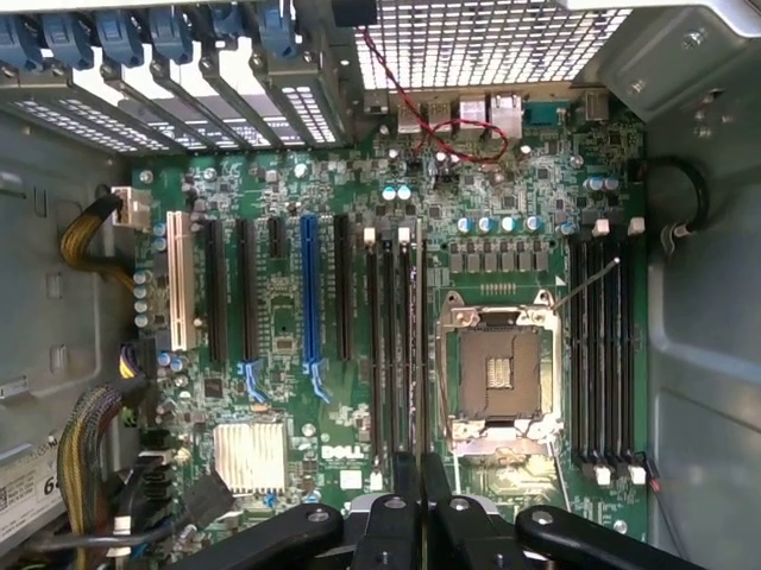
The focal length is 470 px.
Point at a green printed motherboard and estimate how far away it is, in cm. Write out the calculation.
Location: (294, 267)
Opposite edges: (158, 348), (644, 328)
Size in the image = √((644 - 158)² + (348 - 328)²) = 486 px
Actual size ≈ 30.7 cm
Distance from the camera = focal length · actual size / size in the image = 470 · 30.7 / 486 = 29.7 cm
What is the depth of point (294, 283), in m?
0.30
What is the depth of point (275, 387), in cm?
30.2
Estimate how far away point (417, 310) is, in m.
0.29
